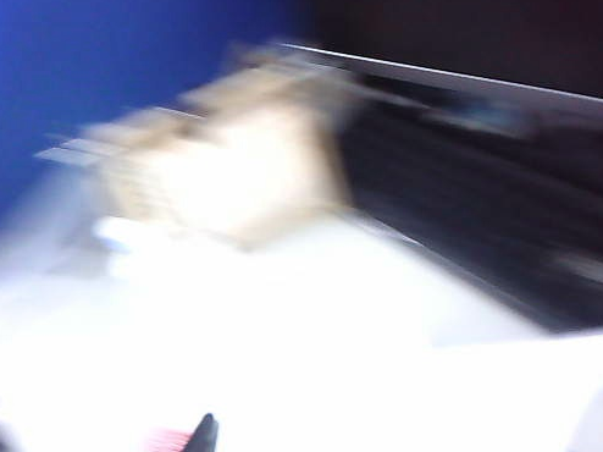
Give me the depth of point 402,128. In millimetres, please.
588 millimetres
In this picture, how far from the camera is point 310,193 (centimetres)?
53.3 centimetres
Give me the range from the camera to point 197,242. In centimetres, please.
52.9 centimetres
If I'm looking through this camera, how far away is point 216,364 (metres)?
0.484 metres
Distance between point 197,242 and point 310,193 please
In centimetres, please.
11.9 centimetres
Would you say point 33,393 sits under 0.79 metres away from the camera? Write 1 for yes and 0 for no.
1
